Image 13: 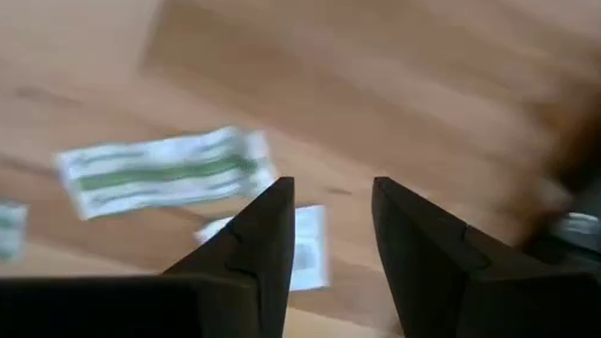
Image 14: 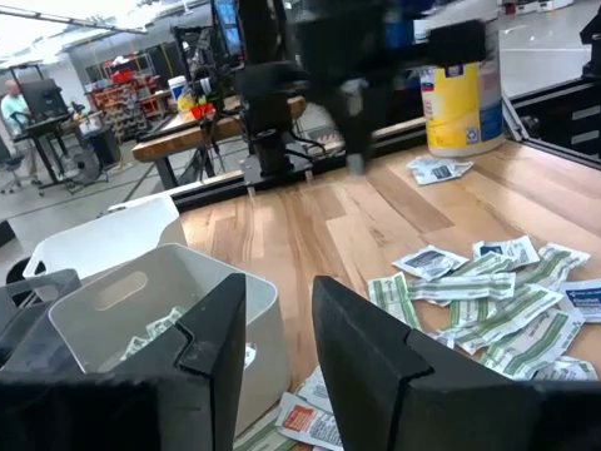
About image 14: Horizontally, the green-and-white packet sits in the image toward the right.
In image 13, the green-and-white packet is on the left.
